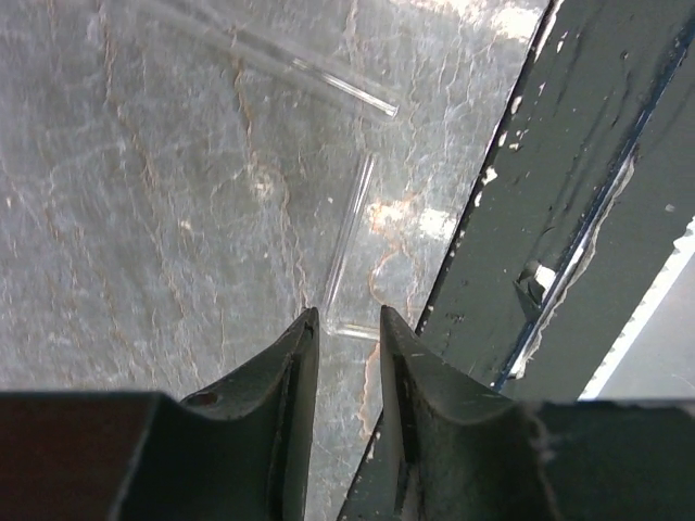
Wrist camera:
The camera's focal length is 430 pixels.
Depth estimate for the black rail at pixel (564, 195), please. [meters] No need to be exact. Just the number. 0.20
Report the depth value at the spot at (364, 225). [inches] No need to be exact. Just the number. 8
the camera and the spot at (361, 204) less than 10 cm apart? no
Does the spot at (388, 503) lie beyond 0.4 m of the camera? no
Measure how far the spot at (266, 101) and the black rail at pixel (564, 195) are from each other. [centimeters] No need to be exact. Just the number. 14
